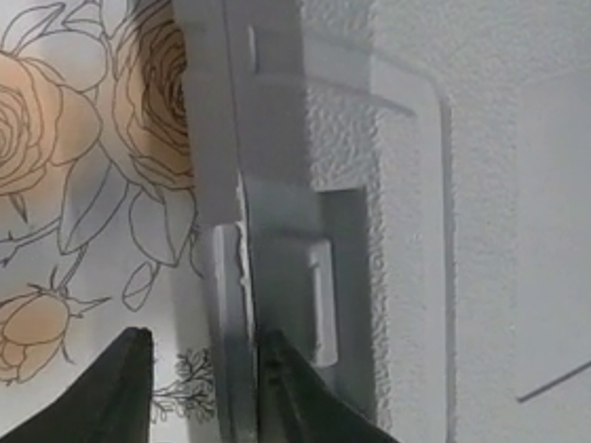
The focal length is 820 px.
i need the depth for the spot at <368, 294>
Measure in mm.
The depth is 138 millimetres.
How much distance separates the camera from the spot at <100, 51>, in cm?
I'd say 14.9 centimetres.
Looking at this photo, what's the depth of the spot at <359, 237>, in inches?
Close to 5.3 inches.
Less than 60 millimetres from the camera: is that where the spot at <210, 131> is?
no
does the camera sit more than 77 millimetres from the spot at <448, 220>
yes
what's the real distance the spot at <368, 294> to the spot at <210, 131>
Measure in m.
The distance is about 0.041 metres.
